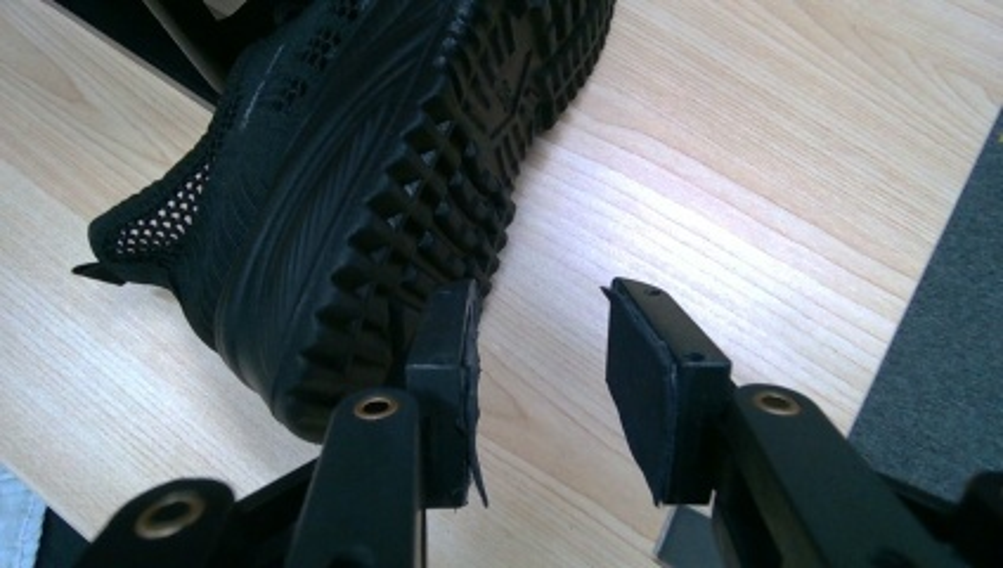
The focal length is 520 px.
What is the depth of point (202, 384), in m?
0.189
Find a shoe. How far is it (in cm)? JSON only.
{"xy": [337, 207], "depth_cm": 12.0}
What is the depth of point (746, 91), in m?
0.229
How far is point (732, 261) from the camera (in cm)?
20.7
